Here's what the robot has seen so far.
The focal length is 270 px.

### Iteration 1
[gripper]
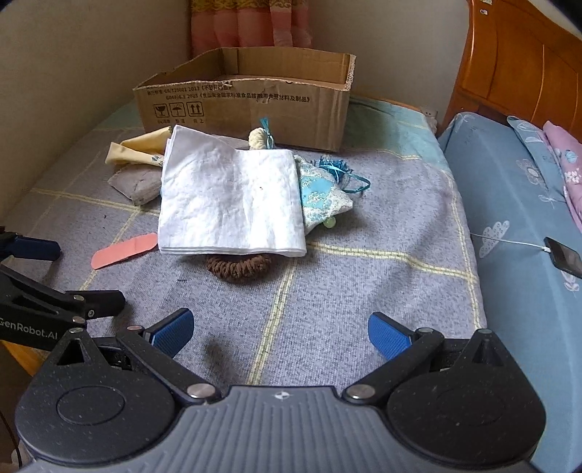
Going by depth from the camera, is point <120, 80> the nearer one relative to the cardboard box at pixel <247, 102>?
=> no
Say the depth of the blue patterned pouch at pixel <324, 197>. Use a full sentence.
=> The blue patterned pouch at pixel <324, 197> sits 20.2 centimeters from the camera.

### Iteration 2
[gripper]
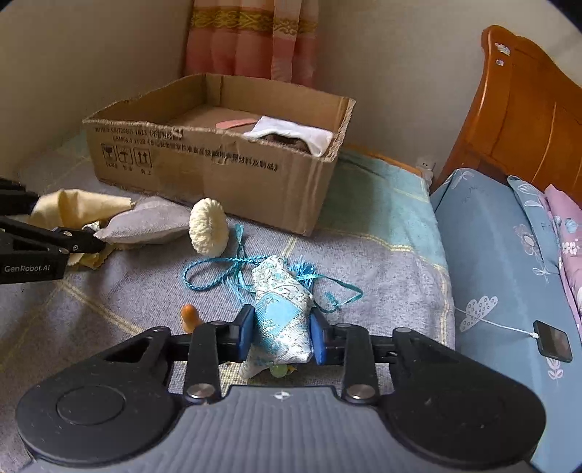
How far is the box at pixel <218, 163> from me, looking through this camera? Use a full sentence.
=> Measured from the camera, the box at pixel <218, 163> is 19.8 centimeters away.
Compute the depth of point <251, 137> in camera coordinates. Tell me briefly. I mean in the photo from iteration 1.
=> The camera's distance to point <251, 137> comes out to 23.7 centimeters.
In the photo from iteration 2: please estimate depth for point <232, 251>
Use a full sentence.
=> From where the picture was taken, point <232, 251> is about 21.1 centimeters away.

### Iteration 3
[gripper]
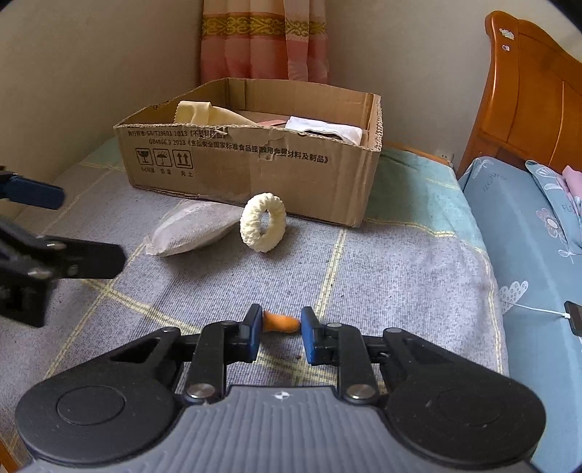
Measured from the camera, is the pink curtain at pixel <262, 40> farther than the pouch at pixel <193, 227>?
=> yes

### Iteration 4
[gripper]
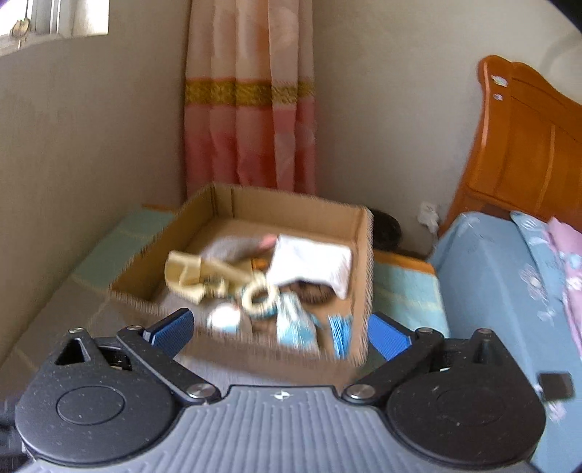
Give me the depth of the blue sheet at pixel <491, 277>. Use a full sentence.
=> The blue sheet at pixel <491, 277> appears at a camera distance of 58.2 centimeters.
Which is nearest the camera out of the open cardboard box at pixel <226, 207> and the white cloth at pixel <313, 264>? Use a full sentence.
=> Checking the open cardboard box at pixel <226, 207> against the white cloth at pixel <313, 264>, the one with less depth is the white cloth.
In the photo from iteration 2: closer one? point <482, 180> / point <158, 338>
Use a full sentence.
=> Between point <482, 180> and point <158, 338>, the lens is nearest to point <158, 338>.
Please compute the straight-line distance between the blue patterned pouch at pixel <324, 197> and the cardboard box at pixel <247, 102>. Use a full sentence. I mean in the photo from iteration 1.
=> From the blue patterned pouch at pixel <324, 197> to the cardboard box at pixel <247, 102> it is 13.8 centimeters.
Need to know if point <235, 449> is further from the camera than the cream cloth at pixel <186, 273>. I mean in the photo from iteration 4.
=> no
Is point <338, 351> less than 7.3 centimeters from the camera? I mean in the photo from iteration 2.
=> no
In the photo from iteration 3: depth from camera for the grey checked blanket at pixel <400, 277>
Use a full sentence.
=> Measured from the camera, the grey checked blanket at pixel <400, 277> is 19.2 centimeters away.
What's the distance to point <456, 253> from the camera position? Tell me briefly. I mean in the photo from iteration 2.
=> The distance between the lens and point <456, 253> is 67.0 centimeters.
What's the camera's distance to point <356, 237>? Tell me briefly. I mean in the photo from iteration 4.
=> Along the camera's viewing axis, point <356, 237> is 40.8 centimeters out.
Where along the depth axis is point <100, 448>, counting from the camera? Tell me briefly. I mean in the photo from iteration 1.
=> The distance from the camera to point <100, 448> is 3.1 centimeters.
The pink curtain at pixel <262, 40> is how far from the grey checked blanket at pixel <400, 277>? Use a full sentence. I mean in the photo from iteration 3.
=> The distance separating the grey checked blanket at pixel <400, 277> and the pink curtain at pixel <262, 40> is roughly 65.1 centimeters.
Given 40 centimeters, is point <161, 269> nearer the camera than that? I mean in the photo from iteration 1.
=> yes
